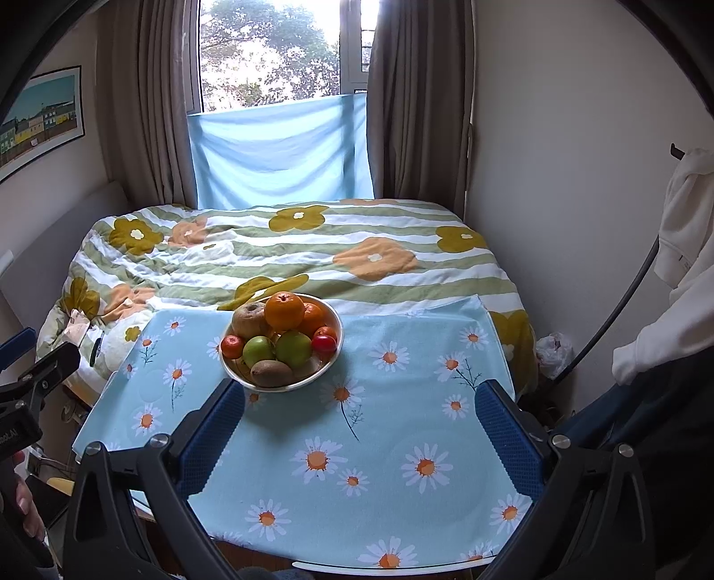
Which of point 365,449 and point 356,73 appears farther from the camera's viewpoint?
point 356,73

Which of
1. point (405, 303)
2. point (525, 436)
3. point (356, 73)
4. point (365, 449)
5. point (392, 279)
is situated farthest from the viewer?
point (356, 73)

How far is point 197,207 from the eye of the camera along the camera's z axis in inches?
59.94

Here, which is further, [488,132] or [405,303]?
[488,132]

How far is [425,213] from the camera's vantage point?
4.113ft

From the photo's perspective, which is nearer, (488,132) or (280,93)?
(488,132)

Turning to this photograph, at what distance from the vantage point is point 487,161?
109.5cm

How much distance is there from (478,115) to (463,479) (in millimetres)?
1494

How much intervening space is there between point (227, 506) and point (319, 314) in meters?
0.318

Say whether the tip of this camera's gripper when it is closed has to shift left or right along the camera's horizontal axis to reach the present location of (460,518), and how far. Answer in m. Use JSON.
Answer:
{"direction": "right", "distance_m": 0.118}

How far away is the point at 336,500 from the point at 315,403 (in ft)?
0.461

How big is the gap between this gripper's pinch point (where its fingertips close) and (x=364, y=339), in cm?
32.1

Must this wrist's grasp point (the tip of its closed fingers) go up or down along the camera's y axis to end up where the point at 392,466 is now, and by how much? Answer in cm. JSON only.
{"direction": "down", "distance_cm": 16.0}

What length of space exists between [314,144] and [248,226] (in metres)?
0.681

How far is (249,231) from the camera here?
1.109 metres

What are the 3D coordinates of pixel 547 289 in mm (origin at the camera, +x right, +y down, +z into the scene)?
(681, -55, 814)

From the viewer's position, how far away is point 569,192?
62.8 cm

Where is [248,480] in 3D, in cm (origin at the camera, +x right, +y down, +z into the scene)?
(-13.6, 21.9, 27.0)

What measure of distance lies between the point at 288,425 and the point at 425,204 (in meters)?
1.313

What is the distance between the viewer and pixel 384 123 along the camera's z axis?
1.220m

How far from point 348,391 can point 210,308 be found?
63.3 cm

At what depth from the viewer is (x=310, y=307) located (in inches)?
17.22

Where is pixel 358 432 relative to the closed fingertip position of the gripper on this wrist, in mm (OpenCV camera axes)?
(-1, 129, 199)

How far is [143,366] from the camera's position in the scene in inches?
15.32

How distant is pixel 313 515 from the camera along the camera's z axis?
0.242 meters

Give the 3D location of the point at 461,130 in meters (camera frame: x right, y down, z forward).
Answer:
(0.546, -0.928, 1.163)

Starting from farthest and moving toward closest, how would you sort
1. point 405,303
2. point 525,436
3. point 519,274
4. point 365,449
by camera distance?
point 519,274 > point 405,303 > point 365,449 > point 525,436
